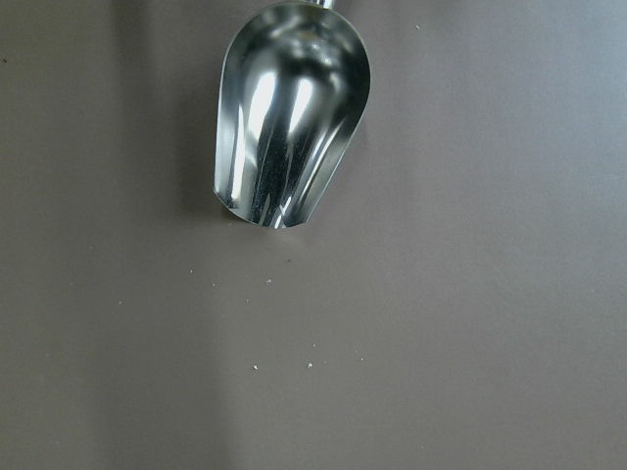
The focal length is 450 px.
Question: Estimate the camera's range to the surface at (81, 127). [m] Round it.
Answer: 0.32 m

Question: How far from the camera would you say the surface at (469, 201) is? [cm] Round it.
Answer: 34 cm

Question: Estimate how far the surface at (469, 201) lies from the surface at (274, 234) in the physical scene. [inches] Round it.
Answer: 6 in

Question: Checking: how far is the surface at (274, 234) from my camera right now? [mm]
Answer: 330 mm

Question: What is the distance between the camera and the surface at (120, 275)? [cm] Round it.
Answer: 32 cm

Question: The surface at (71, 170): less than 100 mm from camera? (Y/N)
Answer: N

